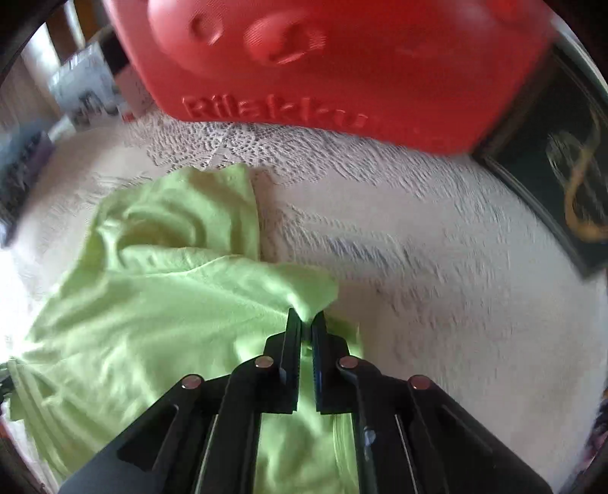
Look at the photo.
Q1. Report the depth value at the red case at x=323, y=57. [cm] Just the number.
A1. 8.7

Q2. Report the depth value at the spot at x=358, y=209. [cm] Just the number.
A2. 16.2

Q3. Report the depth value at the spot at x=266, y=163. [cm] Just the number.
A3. 17.5

